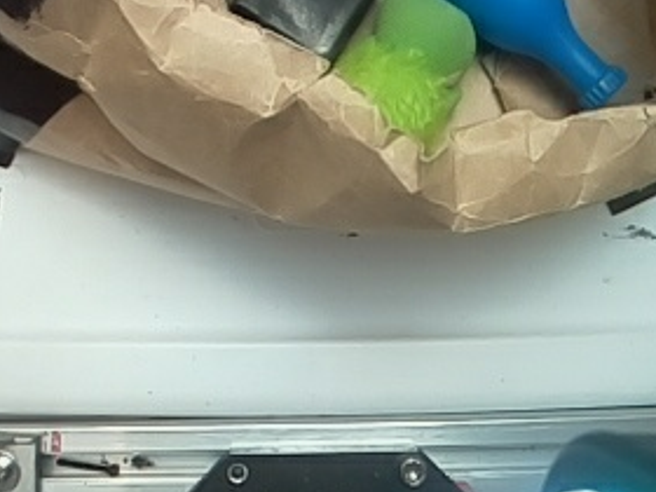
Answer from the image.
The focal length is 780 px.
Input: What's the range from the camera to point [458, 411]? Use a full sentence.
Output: Along the camera's viewing axis, point [458, 411] is 28.2 cm out.
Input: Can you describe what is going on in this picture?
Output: A crumpled brown bag holding a few colourful objects sits at the top of the view on a white surface. Below it is a metal rail with a dark bracket fixed by screws. Something blurry and bluish shows in the bottom right corner.
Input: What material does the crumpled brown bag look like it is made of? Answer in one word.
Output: Paper
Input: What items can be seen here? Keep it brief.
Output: Brown bag, blue bottle-shaped object, fuzzy green object, dark object, metal rail, black bracket, screws
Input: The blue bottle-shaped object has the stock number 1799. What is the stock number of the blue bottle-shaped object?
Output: Its stock number is 1799.
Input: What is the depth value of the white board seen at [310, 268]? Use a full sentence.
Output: In camera coordinates, the white board seen at [310, 268] has a depth of 27.8 cm.
